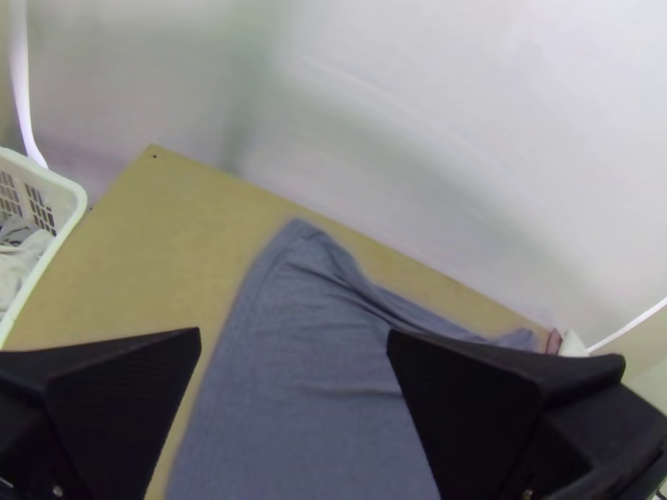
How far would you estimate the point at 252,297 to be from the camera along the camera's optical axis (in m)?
0.387

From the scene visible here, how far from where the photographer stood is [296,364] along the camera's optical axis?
36.3 centimetres

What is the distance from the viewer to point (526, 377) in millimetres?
50

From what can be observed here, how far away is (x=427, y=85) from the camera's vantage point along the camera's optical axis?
40.8 centimetres

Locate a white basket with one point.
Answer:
[71, 202]

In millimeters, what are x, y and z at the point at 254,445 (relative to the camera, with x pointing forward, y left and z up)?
(285, 78, -208)

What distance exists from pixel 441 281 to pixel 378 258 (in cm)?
14.0

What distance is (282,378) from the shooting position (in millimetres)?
344

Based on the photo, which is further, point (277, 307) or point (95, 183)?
point (95, 183)

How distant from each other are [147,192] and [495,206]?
0.594 meters

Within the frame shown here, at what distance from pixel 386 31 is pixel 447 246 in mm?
438

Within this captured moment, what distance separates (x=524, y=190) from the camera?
1.668 feet

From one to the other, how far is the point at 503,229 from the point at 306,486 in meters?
0.567

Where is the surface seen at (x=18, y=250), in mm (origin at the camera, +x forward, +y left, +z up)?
(330, 510, 3)

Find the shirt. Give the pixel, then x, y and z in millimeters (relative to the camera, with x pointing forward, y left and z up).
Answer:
[288, 390], at (339, 48, -161)

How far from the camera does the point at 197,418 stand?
276 mm

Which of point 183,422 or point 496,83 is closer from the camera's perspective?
point 183,422

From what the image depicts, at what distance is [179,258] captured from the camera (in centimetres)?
36.8

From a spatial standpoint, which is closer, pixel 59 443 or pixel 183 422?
pixel 59 443
